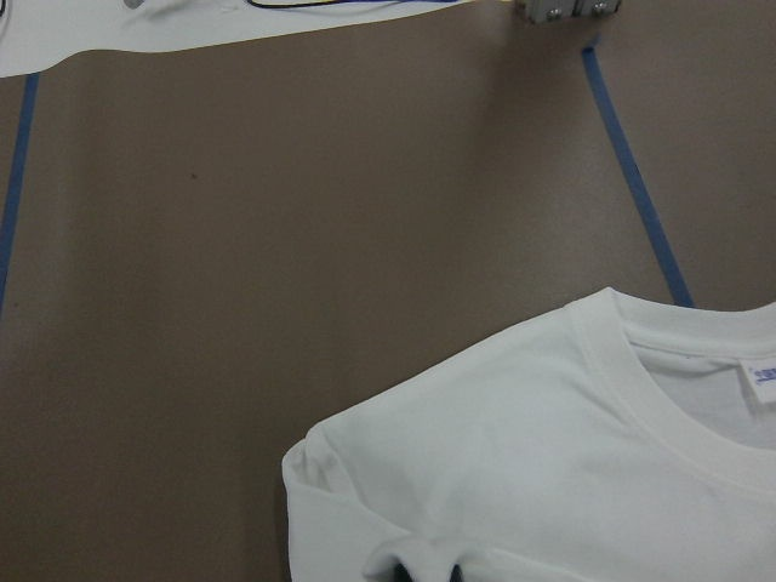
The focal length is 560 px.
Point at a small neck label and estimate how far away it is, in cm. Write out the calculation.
Pixel: (758, 370)
Opposite edges: (758, 360), (758, 399)
Apparent span = 399 - 360 = 39 px
Real span ≈ 2.0 cm
Depth = focal length · real span / apparent span = 560 · 2.0 / 39 = 28.7 cm
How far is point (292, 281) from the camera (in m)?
0.33
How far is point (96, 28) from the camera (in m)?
0.57
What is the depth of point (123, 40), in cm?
56.4
